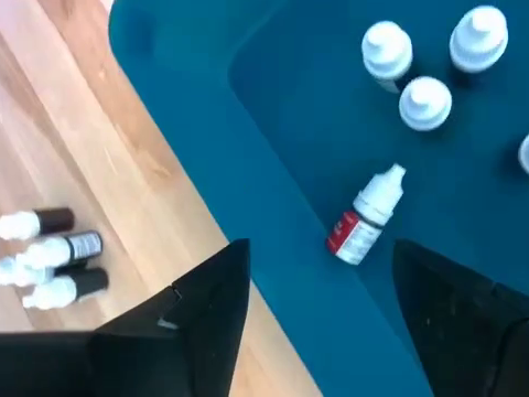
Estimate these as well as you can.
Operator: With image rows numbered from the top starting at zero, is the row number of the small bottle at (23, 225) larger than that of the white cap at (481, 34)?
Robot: Yes.
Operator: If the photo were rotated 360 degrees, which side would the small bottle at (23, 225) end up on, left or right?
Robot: Left.
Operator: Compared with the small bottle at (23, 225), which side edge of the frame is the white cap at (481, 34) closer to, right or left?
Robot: Right.
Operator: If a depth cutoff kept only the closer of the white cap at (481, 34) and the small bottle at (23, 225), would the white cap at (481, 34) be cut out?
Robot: No.
